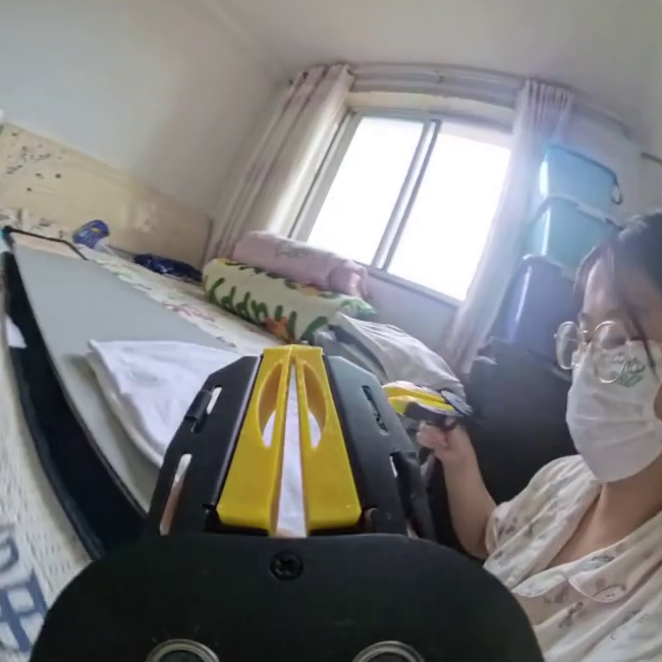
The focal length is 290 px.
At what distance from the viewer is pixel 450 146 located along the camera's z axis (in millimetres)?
2611

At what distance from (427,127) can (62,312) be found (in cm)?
366.4

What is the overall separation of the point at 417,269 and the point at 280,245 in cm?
131.0

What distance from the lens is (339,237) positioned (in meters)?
3.119

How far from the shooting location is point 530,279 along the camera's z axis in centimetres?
132.4

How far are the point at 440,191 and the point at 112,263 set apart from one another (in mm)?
3067

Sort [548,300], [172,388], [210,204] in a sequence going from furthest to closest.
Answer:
[210,204] > [548,300] > [172,388]

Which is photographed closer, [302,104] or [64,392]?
[64,392]

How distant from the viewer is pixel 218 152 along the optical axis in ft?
10.317

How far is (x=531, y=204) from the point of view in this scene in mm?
1807

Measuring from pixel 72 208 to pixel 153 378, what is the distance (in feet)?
9.270

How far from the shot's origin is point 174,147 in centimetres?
264.6

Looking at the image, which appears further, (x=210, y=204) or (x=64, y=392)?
(x=210, y=204)

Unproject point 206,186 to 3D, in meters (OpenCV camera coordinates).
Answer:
(-1.581, -1.913, 3.240)

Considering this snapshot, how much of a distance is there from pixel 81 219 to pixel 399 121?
3.699 m

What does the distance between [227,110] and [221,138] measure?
0.399m

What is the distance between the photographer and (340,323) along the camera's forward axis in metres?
1.271

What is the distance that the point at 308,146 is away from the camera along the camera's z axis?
289.0 centimetres

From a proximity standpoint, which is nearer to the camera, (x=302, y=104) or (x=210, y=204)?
(x=302, y=104)

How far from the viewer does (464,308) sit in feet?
6.560

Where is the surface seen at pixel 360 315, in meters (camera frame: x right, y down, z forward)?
(0.181, -0.099, 1.780)

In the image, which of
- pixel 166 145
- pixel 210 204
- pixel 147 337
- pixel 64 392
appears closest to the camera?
pixel 64 392

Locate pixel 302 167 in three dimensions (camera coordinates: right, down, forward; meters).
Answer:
(-0.276, -1.866, 2.960)
